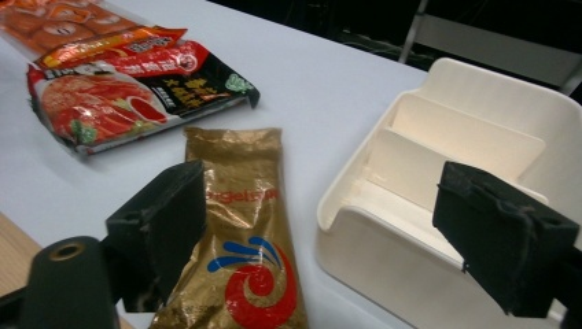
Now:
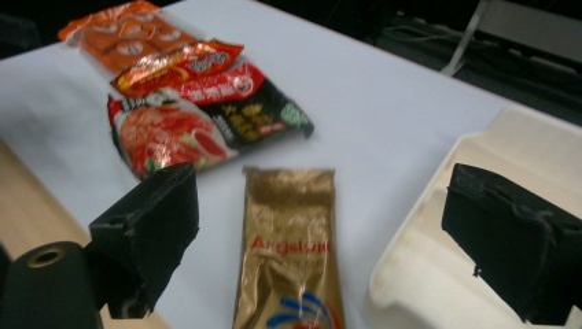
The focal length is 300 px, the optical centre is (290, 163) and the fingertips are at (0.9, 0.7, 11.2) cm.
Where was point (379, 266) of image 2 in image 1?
[323, 204]
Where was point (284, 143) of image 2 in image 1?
[229, 110]
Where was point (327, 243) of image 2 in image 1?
[274, 191]
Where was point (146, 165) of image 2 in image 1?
[71, 126]
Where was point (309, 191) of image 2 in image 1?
[255, 148]
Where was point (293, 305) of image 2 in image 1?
[237, 249]
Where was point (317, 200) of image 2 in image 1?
[264, 156]
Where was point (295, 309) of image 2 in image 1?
[240, 252]
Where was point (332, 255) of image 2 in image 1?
[280, 202]
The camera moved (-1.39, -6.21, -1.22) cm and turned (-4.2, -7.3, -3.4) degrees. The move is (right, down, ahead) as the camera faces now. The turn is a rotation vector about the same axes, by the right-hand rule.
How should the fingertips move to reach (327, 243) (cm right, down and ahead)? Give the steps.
Same point in image 1: (274, 191)
Lens distortion: small
Without the rotation = (274, 191) rotated by (4.2, 7.3, 3.4) degrees = (311, 169)
Disparity in y = 169 - 243 = -74 px
Pixels from centre = 169 - 163 = 6 px
Depth = (focal length * move down - pixels from centre * move ahead) / disparity = (300 * (-6.21) - 6 * (-1.22)) / (-74) = (-1863 - (-7.32)) / (-74) = -1855.68 / (-74) = 25.1 cm
Right of the camera = (x - centre x) * depth / focal length = (327 - 290) * 25.1 / 300 = 3.1 cm
Down from the camera = (y - centre y) * depth / focal length = (243 - 163) * 25.1 / 300 = 6.7 cm
Offset = (right, down, depth) - fingertips = (3.1, 6.7, 25.1) - (0.9, 0.7, 11.2) = (2.2, 6.0, 13.9) cm
Between the fingers? no
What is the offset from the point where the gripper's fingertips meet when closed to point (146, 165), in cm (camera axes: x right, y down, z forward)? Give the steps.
Same point in image 1: (71, 126)
Lens distortion: small
Without the rotation = (71, 126) rotated by (4.2, 7.3, 3.4) degrees = (126, 96)
Disparity in y = 96 - 165 = -69 px
Pixels from centre = 96 - 163 = -67 px
Depth = (focal length * move down - pixels from centre * move ahead) / disparity = (300 * (-6.21) - (-67) * (-1.22)) / (-69) = (-1863 - 81.74) / (-69) = -1944.74 / (-69) = 28.2 cm
Right of the camera = (x - centre x) * depth / focal length = (146 - 290) * 28.2 / 300 = -13.5 cm
Down from the camera = (y - centre y) * depth / focal length = (165 - 163) * 28.2 / 300 = 0.2 cm
Offset = (right, down, depth) - fingertips = (-13.5, 0.2, 28.2) - (0.9, 0.7, 11.2) = (-14.4, -0.5, 17.0) cm
Between the fingers? no
